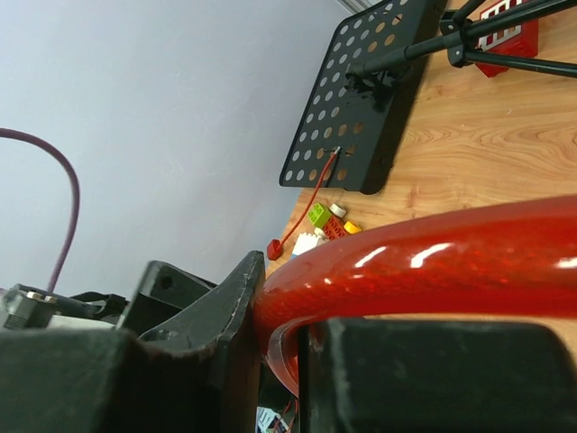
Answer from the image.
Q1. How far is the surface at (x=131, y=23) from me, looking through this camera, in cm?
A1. Approx. 70.4 centimetres.

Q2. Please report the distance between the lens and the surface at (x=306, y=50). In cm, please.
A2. Approx. 85.6 centimetres.

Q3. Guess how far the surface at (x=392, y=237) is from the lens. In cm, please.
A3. Approx. 6.5 centimetres.

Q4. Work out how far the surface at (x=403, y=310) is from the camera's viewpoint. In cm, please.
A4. Approx. 6.5 centimetres.

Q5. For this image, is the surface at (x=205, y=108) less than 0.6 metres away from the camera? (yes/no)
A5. No.

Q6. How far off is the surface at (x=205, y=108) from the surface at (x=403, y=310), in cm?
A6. Approx. 77.6 centimetres.

